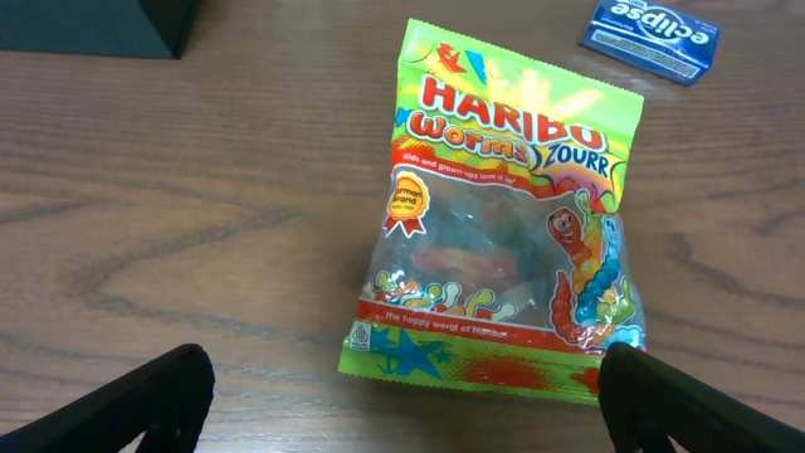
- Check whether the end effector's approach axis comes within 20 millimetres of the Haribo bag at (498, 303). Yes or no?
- No.
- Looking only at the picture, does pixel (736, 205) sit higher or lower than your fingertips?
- Higher.
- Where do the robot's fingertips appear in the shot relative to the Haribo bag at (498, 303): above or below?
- Below.
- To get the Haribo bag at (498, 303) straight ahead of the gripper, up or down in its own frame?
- Down.
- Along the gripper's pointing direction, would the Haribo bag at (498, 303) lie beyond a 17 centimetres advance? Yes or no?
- No.
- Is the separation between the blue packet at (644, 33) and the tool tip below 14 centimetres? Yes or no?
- No.
